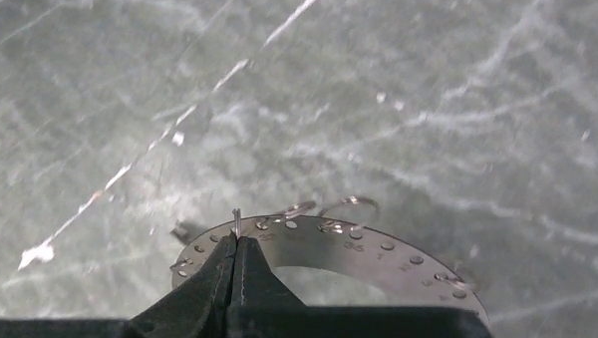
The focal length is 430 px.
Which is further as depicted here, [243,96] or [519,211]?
[243,96]

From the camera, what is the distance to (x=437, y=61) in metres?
0.238

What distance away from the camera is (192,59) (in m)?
0.267

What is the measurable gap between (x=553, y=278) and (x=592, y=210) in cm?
3.7

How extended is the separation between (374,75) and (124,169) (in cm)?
16.4

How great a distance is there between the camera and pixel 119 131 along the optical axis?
27.4cm

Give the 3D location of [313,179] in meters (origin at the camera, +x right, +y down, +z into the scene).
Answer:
(0.008, 0.006, 0.246)

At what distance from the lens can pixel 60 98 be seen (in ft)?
0.936

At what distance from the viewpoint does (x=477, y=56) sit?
23.4cm

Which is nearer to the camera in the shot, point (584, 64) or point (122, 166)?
point (584, 64)

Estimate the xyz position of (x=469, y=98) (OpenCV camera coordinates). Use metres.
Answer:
(0.087, -0.036, 0.233)

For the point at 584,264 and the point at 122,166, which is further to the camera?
the point at 122,166

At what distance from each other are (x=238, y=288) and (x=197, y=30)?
21.4cm

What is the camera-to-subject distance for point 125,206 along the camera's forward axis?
269mm

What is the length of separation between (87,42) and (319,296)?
0.737 ft

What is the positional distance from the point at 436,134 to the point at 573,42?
0.249ft

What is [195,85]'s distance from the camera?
0.265 meters

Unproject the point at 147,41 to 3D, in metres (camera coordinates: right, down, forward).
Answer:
(-0.098, -0.082, 0.275)

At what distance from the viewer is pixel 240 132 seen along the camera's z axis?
25.7 centimetres

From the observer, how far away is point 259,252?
0.398ft

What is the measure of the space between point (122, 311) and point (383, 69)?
21.7 centimetres
